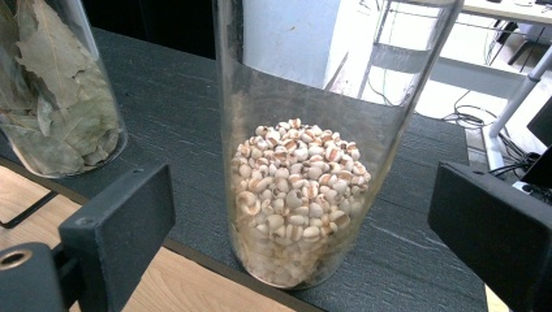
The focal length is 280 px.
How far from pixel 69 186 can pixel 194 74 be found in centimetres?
15.9

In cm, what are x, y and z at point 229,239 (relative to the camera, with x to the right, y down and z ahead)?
(-2.4, 4.4, 14.8)

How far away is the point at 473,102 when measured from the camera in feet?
6.391

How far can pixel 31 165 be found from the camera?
0.174 m

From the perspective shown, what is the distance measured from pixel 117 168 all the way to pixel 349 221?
0.154 meters

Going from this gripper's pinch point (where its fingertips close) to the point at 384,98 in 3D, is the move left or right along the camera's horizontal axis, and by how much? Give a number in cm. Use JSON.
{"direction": "right", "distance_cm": 2.2}

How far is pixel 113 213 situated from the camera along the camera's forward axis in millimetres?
63

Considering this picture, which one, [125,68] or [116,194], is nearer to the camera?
[116,194]

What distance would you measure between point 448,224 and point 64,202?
497mm

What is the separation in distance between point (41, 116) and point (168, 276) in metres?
0.255

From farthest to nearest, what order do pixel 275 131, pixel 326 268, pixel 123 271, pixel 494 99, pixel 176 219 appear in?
pixel 494 99 → pixel 176 219 → pixel 326 268 → pixel 275 131 → pixel 123 271

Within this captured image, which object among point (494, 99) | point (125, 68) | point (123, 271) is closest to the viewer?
point (123, 271)

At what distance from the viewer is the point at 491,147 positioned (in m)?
1.570

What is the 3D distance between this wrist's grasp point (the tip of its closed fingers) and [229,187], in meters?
0.028

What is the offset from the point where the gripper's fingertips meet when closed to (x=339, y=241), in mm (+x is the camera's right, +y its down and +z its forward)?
(17, 28, 1)

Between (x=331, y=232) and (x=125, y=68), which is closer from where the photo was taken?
(x=331, y=232)

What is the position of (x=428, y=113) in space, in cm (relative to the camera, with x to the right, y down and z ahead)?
(99.1, -27.0, 181.6)

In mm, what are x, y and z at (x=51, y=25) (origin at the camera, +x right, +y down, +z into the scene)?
(-126, -74, 159)

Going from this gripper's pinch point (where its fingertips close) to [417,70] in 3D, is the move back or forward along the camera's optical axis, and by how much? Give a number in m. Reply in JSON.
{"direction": "back", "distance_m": 0.036}

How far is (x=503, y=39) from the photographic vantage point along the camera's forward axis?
2538 mm

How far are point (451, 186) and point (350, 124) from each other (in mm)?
36

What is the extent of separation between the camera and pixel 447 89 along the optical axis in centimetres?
206.8

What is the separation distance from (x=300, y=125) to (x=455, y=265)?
12.8 centimetres

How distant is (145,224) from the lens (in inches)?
2.98

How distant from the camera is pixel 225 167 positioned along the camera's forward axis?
0.112m

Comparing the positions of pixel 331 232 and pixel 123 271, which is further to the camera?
pixel 331 232

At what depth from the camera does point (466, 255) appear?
80 mm
